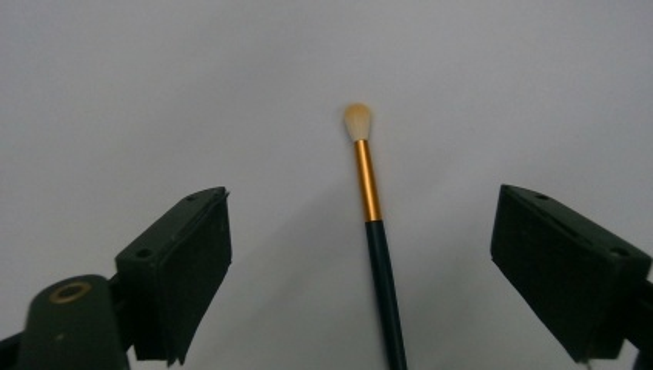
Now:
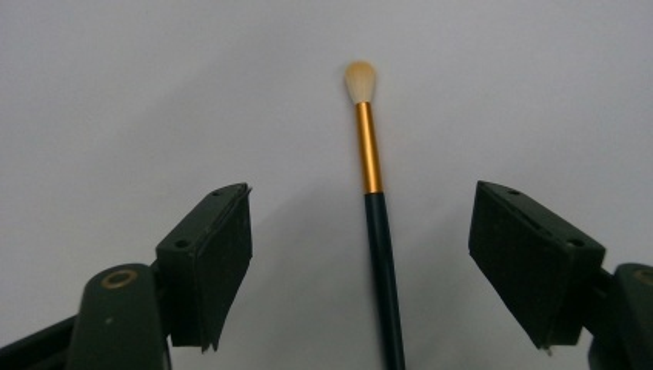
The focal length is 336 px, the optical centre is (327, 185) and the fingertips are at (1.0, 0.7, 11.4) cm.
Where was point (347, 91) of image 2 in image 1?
[346, 130]
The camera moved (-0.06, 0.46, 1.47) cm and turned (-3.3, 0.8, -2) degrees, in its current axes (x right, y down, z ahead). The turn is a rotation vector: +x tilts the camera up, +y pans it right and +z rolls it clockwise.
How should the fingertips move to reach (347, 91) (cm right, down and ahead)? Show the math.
Same point in image 1: (346, 130)
Lens distortion: small
Without the rotation = (346, 130) rotated by (3.3, -0.8, 2) degrees = (344, 111)
Disparity in y = 111 - 91 = 20 px
Pixels from centre = 111 - 185 = -74 px
Depth = (focal length · move down - pixels from centre · move ahead) / disparity = (336 · 0.46 - (-74) · 1.47) / 20 = (154.56 - (-108.78)) / 20 = 263.34 / 20 = 13.2 cm
Right of the camera = (x - centre x) · depth / focal length = (347 - 327) · 13.2 / 336 = 0.8 cm
Down from the camera = (y - centre y) · depth / focal length = (91 - 185) · 13.2 / 336 = -3.7 cm
From the fingertips = (right, down, depth) - fingertips = (0.8, -3.7, 13.2) - (1.0, 0.7, 11.4) = (-0.2, -4.4, 1.8) cm
Is that point where the fingertips would close? no
